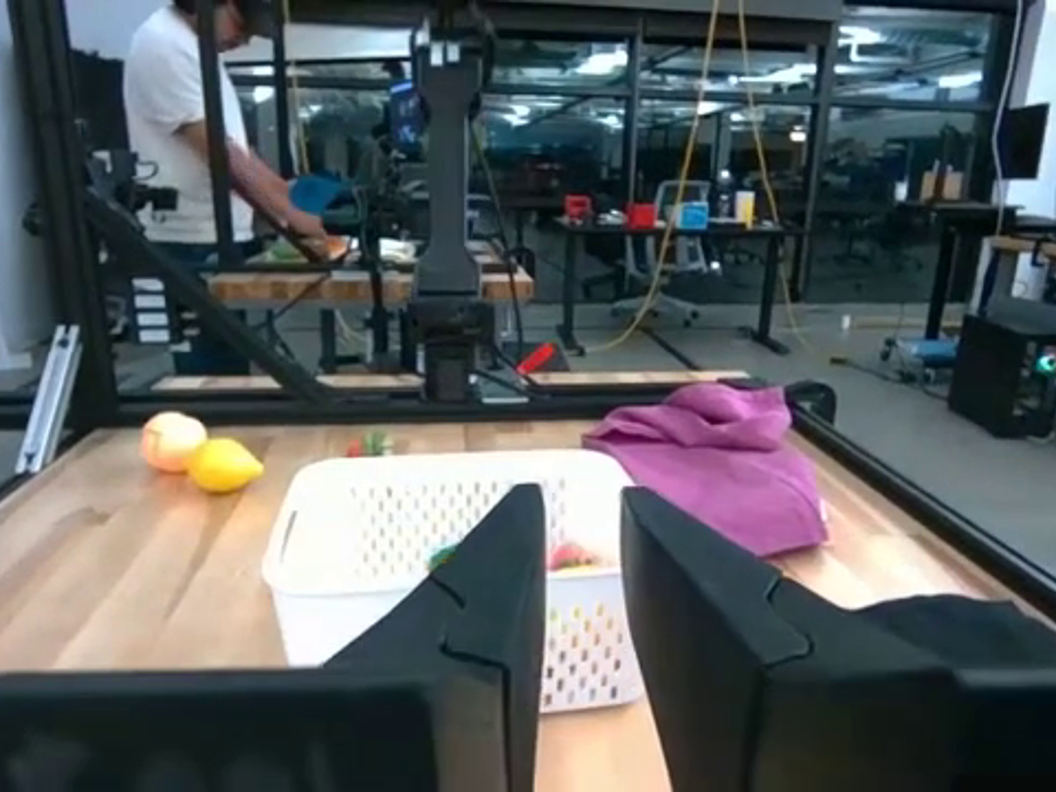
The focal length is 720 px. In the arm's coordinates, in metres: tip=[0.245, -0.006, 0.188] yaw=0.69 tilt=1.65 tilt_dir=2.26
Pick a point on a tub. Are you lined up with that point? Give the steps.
Tub: pixel (405, 559)
Going straight down, the gripper lands: below the image
Gap right in the image ≈ -0.085 m
Gap up in the image ≈ 0.311 m
Image right, in the arm's axes = (cos(yaw), sin(yaw)) = (cos(0.69), sin(0.69)) = (0.771, 0.637)
Image up, in the arm's axes = (-sin(yaw), cos(yaw)) = (-0.637, 0.771)
Move = gap right * image right + gap up * image up = -0.085 * (0.771, 0.637) + 0.311 * (-0.637, 0.771) = (-0.264, 0.186) m
New position = tip + move = (0.245, -0.006) + (-0.264, 0.186) = (-0.019, 0.180) m
Distance to move = sqrt((-0.264)^2 + 0.186^2) = 0.323 m
Lined up (within 0.02 m)? 0.323 >= 0.02, so no
